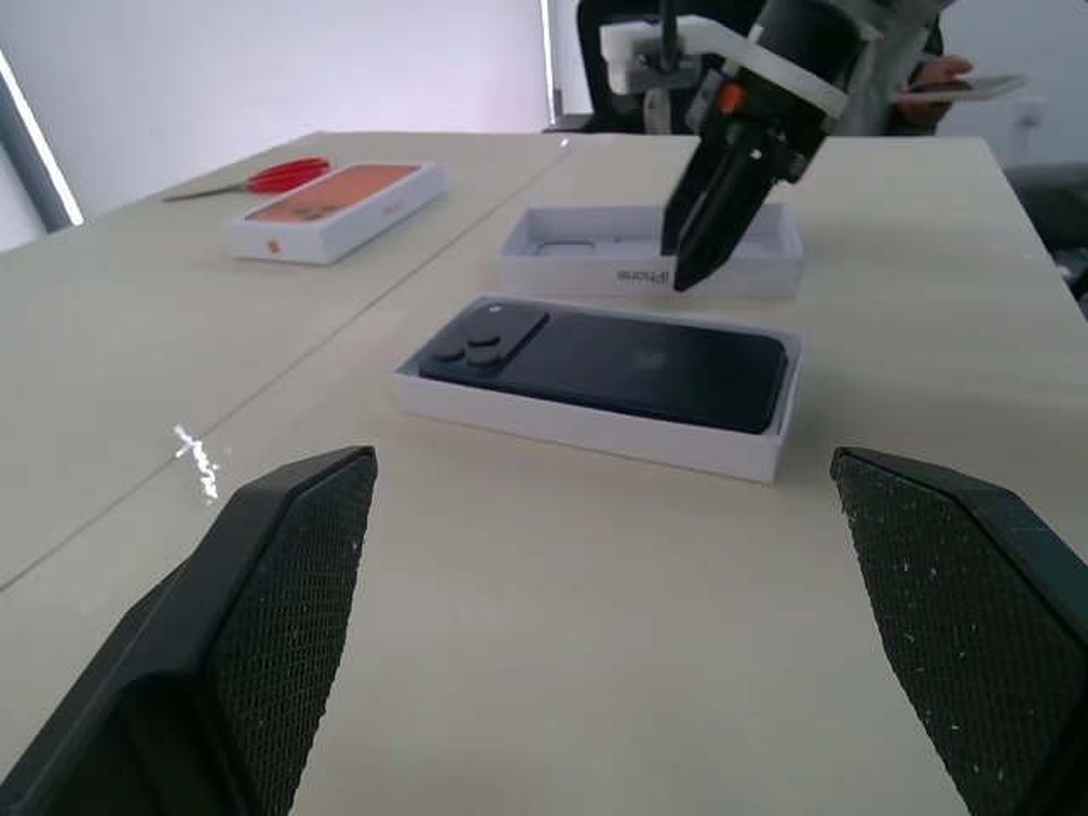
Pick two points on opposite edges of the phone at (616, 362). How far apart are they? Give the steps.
Real size ≈ 15.9 cm
Opposite edges: (438, 335), (781, 388)
Size in pixels = sqrt((781 - 438)^2 + (388 - 335)^2) = 347 px
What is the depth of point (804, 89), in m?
0.302
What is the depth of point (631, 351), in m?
0.303
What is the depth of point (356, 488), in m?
0.093
